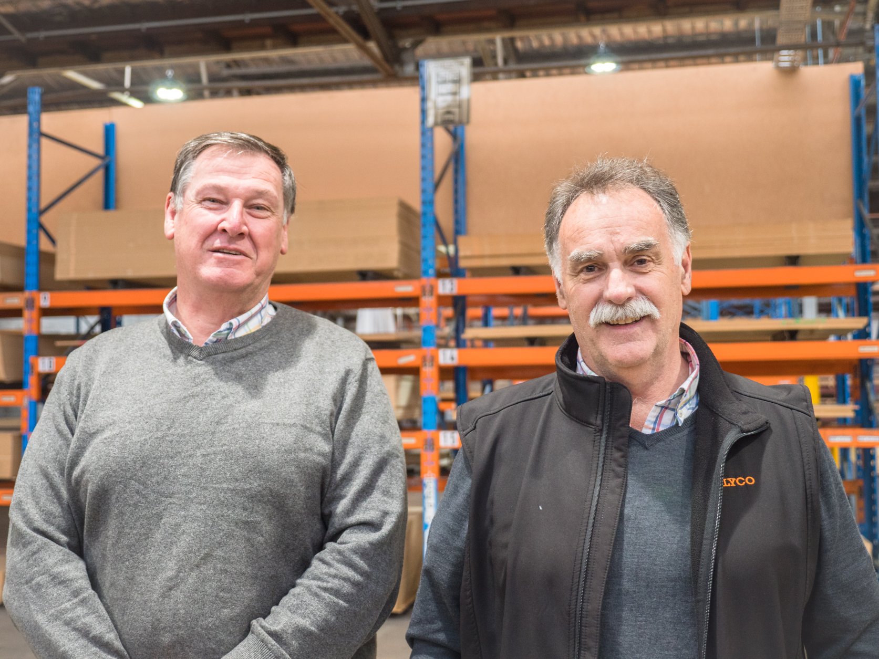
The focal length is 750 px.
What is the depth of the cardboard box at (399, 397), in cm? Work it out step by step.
Endpoints: (400, 374), (400, 420)
Real size ≈ 28.5 cm
Size in pixels = 420 - 374 = 46 px
Distance = focal length × real size / size in pixels = 750 × 28.5 / 46 = 464.7 cm
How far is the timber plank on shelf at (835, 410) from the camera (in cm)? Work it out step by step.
Endpoints: (813, 409), (857, 408)
Real size ≈ 26.1 cm
Size in pixels = √((857 - 813)² + (409 - 408)²) = 44 px
Distance = focal length × real size / size in pixels = 750 × 26.1 / 44 = 444.9 cm
